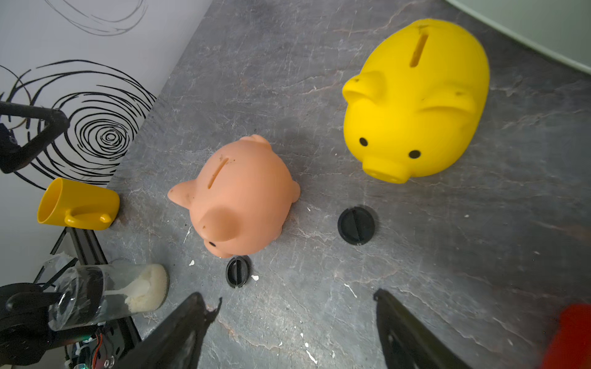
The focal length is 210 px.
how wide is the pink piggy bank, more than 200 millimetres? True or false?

False

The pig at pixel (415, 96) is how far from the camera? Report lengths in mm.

130 millimetres

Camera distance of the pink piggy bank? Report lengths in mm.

184 millimetres

